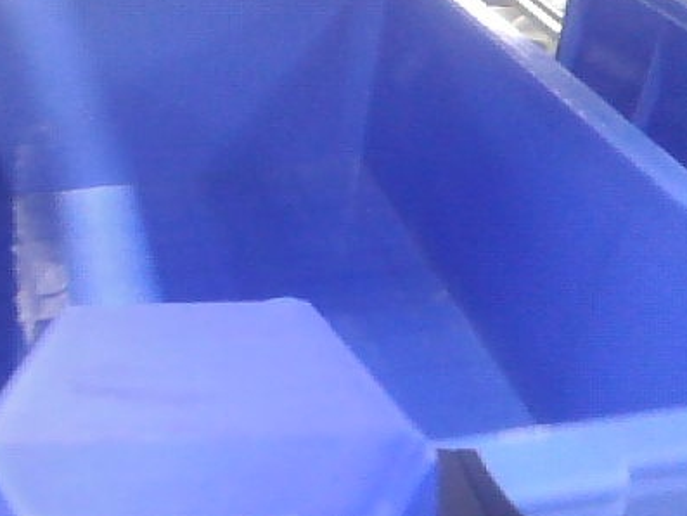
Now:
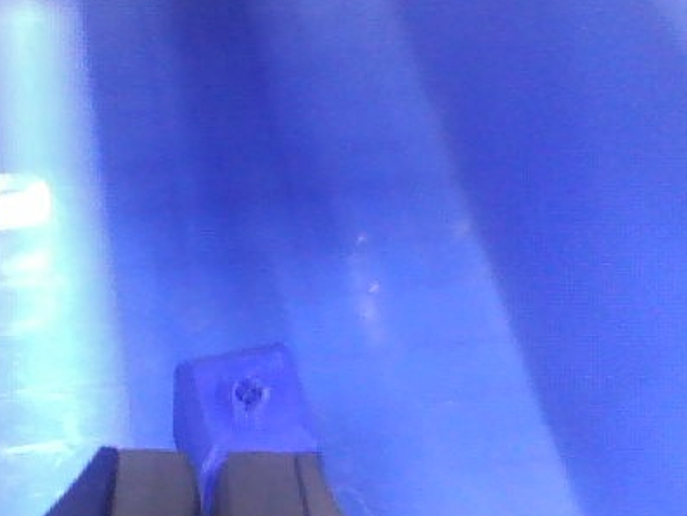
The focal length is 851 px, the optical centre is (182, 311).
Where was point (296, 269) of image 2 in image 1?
hidden
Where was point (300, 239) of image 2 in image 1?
[314, 309]
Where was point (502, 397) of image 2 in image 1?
[486, 395]
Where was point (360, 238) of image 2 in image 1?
[359, 304]
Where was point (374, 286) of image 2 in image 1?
[373, 332]
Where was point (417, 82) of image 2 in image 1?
[393, 212]
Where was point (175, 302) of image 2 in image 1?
hidden
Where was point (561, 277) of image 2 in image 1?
[510, 291]
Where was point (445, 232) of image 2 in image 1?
[427, 299]
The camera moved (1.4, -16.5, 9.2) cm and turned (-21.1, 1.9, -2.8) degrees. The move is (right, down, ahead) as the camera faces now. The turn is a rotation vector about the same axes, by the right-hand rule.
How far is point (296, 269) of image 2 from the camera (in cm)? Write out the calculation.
Match in image 1: hidden, so can't triangulate
Estimated depth ≈ 43.0 cm
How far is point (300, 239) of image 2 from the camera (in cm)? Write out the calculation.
Match in image 1: (314, 309)
Lens distortion: small
Corrected for the turn = (314, 309) rotated by (21.1, -1.9, 2.8) degrees = (301, -12)
Parallax in y = -12 − 239 = -251 px
Pixels from centre = -12 − 311 = -323 px
Depth = (focal length × move down − pixels from centre × move ahead) / parallax = (851 × (-16.5) − (-323) × 9.2) / (-251) = (-14041.5 − (-2971.6)) / (-251) = -11069.9 / (-251) = 44.1 cm
